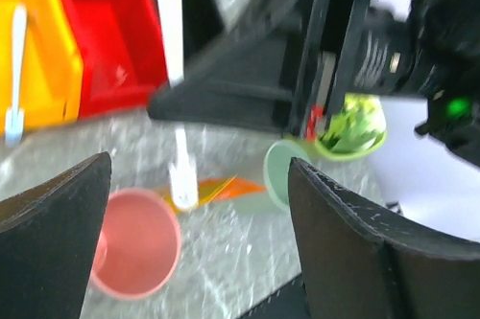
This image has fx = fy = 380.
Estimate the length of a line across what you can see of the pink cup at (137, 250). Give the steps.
Physical span: about 8.8 cm
Endpoints: (126, 299), (152, 191)
Span in the image = sqrt((152 - 126)^2 + (299 - 191)^2) = 111 px
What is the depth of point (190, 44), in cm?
59.1
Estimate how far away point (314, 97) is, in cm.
20.6
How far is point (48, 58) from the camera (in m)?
0.420
